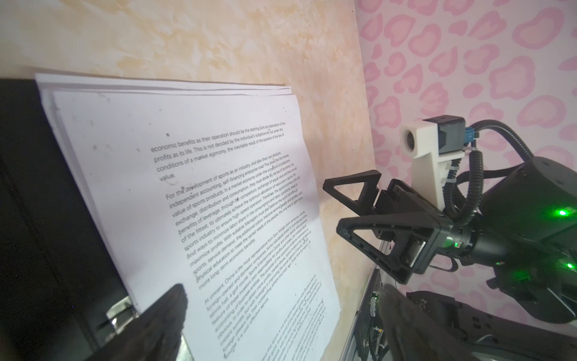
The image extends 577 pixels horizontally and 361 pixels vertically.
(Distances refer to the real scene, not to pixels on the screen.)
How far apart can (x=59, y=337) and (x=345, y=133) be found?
427 mm

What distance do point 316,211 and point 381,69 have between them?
1.826ft

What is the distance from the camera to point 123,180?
10.9cm

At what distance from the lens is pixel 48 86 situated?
91 mm

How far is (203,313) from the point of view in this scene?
13.9 centimetres

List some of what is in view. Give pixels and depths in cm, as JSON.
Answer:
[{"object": "files", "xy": [203, 187], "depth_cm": 14.7}]

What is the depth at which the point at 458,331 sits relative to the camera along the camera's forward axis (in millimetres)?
328

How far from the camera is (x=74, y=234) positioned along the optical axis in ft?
0.306

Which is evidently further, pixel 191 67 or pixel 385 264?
pixel 385 264

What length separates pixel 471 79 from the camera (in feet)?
1.704

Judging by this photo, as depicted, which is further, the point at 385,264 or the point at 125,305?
the point at 385,264

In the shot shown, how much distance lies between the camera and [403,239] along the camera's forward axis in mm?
192

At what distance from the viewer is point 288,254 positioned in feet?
0.725

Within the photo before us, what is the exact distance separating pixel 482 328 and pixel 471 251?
0.213m

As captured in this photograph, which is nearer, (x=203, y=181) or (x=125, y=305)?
(x=125, y=305)

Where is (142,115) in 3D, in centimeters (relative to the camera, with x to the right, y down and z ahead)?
(-8.3, -3.6, 12.0)

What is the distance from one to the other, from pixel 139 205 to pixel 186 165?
37 mm

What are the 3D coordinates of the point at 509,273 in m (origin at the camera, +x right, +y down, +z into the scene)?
(0.248, 0.096, 0.221)
